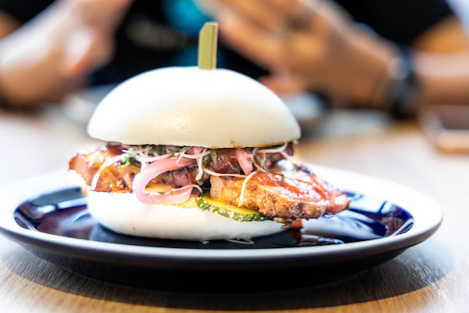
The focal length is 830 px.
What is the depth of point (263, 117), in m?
0.385
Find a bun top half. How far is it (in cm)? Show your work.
Pixel: (194, 110)
Endpoints: (97, 109), (292, 115)
Span in the image = √((292 - 97)² + (115 - 109)²) = 195 px
Physical span ≈ 8.9 cm
Depth = focal length × physical span / span in the image = 830 × 8.9 / 195 = 37.9 cm
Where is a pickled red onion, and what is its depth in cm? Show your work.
Pixel: (156, 172)
Endpoints: (134, 192), (194, 162)
Span in the image = √((194 - 134)² + (192 - 162)²) = 67 px
Physical span ≈ 3.1 cm
Depth = focal length × physical span / span in the image = 830 × 3.1 / 67 = 38.4 cm
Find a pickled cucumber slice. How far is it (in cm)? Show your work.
Pixel: (229, 210)
Endpoints: (196, 201), (270, 219)
Span in the image = √((270 - 196)² + (219 - 201)²) = 76 px
Physical span ≈ 3.4 cm
Depth = focal length × physical span / span in the image = 830 × 3.4 / 76 = 37.1 cm
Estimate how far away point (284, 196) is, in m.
0.369
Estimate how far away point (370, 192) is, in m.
0.450
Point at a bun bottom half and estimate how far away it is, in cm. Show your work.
Pixel: (169, 220)
Endpoints: (89, 209), (280, 231)
Span in the image = √((280 - 89)² + (231 - 209)²) = 192 px
Physical span ≈ 8.7 cm
Depth = focal length × physical span / span in the image = 830 × 8.7 / 192 = 37.6 cm
